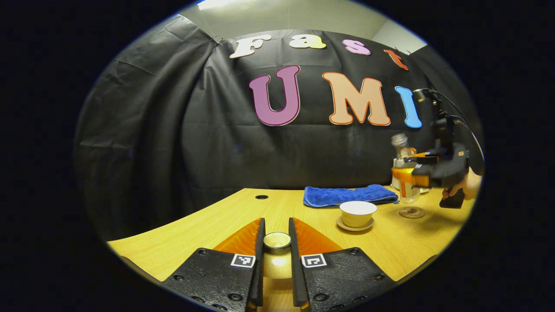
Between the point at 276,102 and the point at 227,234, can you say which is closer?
the point at 227,234

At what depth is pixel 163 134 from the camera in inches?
17.29

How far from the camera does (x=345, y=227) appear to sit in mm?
237

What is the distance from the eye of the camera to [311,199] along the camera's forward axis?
0.430m

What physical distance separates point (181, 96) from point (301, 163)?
27.88 inches

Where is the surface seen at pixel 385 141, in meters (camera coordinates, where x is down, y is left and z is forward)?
(-0.094, -0.528, 0.522)

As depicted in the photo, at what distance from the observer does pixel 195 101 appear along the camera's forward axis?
0.557 meters

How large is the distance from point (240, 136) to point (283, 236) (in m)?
0.628

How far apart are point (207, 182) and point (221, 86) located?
23.80 inches

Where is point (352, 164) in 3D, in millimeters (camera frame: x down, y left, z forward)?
(32, -352, 584)

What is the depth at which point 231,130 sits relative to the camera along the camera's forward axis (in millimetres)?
667

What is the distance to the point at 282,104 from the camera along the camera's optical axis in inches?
23.12

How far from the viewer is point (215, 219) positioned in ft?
0.997

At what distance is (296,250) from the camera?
0.256ft

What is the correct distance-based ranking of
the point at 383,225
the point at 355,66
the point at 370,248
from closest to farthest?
1. the point at 370,248
2. the point at 383,225
3. the point at 355,66

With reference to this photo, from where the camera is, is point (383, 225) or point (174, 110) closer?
point (383, 225)

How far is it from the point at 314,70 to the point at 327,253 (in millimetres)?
779

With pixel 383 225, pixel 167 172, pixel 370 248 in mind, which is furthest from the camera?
pixel 167 172

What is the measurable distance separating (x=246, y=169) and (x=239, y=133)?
8.34 inches

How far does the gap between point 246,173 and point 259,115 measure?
33.9cm

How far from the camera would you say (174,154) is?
0.491 metres

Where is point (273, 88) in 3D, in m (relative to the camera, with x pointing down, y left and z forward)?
(-0.380, 0.019, 0.583)

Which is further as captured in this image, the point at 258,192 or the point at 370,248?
the point at 258,192
